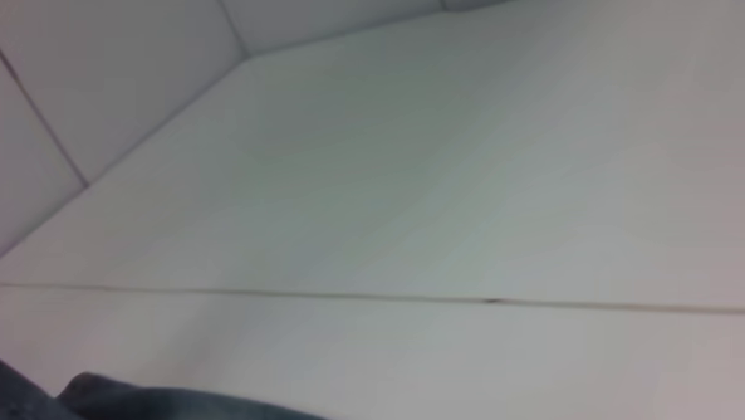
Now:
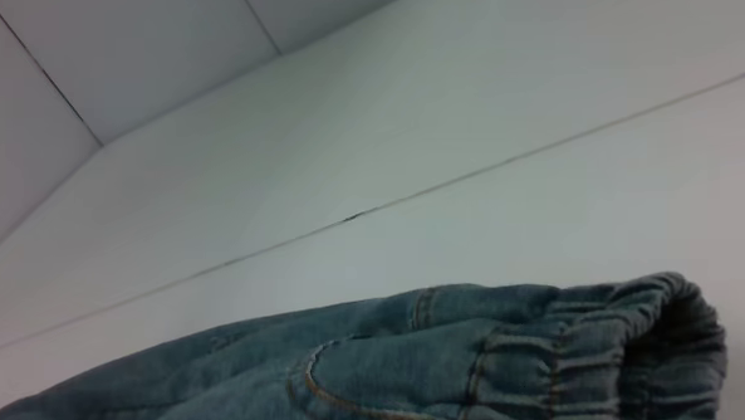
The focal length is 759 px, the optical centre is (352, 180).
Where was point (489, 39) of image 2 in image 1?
[683, 99]
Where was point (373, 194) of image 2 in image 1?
[519, 275]
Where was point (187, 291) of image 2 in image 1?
[311, 310]
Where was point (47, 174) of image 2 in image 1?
[192, 79]
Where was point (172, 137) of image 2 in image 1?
[317, 77]
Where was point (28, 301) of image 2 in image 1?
[159, 236]
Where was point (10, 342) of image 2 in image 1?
[139, 284]
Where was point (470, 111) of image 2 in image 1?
[646, 204]
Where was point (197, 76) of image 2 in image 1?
[353, 12]
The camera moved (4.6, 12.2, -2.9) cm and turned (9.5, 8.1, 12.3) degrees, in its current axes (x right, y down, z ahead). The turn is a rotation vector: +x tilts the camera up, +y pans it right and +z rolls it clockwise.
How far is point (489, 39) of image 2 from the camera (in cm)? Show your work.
Same point in image 1: (683, 99)
Lens distortion: small
With the camera's turn undone = (683, 99) rotated by (-9.5, -8.1, -12.3) degrees = (550, 172)
Disparity in y = 172 - 39 = 133 px
Pixels from centre = 172 - 180 = -8 px
Depth = (focal length * move down - pixels from centre * move ahead) / disparity = (759 * 12.2 - (-8) * (-2.9)) / 133 = (9259.8 - 23.2) / 133 = 9236.6 / 133 = 69.4 cm
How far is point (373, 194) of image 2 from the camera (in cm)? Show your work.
Same point in image 1: (519, 275)
Lens distortion: small
With the camera's turn undone = (519, 275) rotated by (-9.5, -8.1, -12.3) degrees = (443, 375)
Disparity in y = 375 - 194 = 181 px
Pixels from centre = 375 - 180 = 195 px
Depth = (focal length * move down - pixels from centre * move ahead) / disparity = (759 * 12.2 - 195 * (-2.9)) / 181 = (9259.8 - (-565.5)) / 181 = 9825.3 / 181 = 54.3 cm
